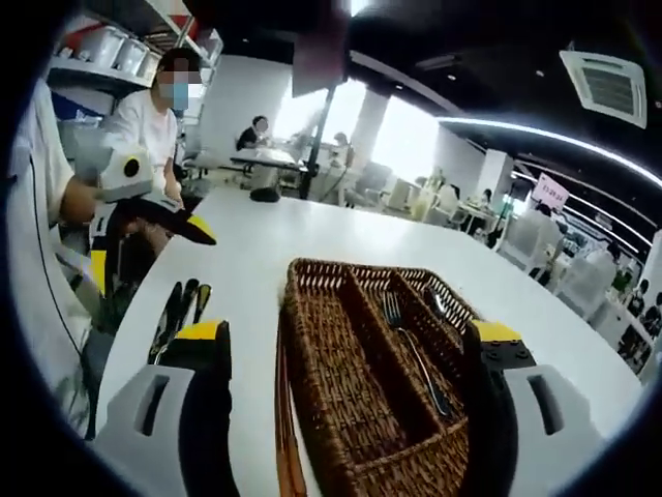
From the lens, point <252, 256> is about 35.0 centimetres away.
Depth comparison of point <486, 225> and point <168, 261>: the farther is point <486, 225>.
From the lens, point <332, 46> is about 56.0 centimetres away.
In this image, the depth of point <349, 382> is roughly 17.9 centimetres.
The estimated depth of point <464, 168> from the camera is 442.0 centimetres.
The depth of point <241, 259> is 33.1 centimetres.
